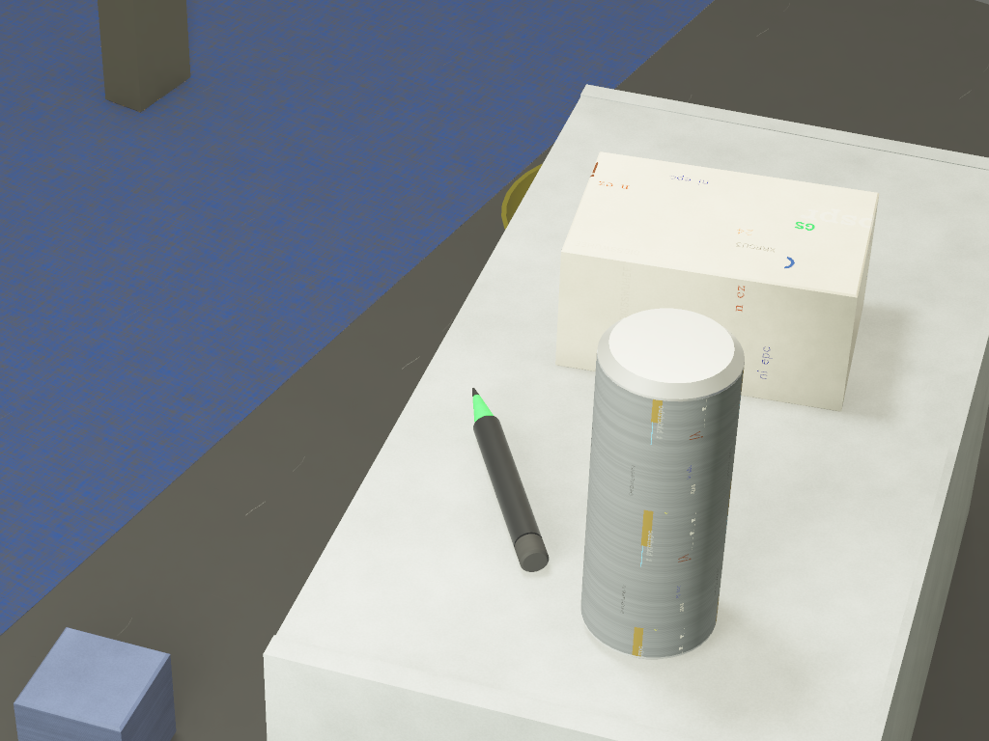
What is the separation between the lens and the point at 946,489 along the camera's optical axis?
1030 mm

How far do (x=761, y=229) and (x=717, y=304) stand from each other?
0.143 feet

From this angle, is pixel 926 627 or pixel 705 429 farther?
pixel 926 627

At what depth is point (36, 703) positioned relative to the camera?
45.25 inches

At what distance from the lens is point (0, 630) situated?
8.632 feet

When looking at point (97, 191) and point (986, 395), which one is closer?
point (986, 395)

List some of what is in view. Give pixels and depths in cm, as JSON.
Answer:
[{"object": "box", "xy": [722, 268], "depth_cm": 104.5}, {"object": "cube", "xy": [98, 693], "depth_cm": 115.6}]

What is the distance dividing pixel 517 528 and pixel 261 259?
2.240 metres

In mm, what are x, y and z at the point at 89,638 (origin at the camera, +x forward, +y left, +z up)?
(1185, 195, -129)

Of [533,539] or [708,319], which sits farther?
[533,539]

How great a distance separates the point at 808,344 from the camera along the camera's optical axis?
105.2 cm

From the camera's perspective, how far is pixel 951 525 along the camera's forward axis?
1158 mm

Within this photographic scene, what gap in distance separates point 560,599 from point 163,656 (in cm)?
28.1

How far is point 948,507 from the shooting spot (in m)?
1.082

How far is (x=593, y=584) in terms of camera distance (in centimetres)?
93.3

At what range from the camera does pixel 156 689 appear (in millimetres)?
1172

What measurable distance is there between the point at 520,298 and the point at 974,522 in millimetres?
357

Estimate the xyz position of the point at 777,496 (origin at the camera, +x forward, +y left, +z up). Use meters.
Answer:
(1.023, -0.117, -0.052)
